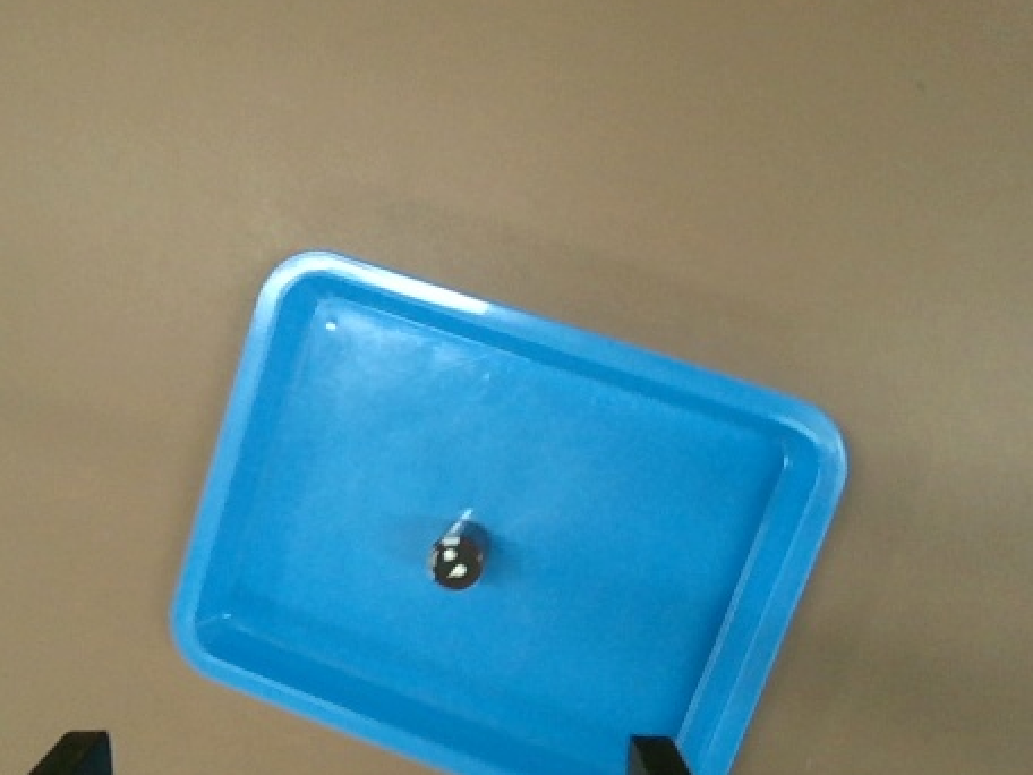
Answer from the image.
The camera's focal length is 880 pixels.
Query: Am I right that the blue tray at column 651, row 492 is wider than 82 centimeters?
Result: no
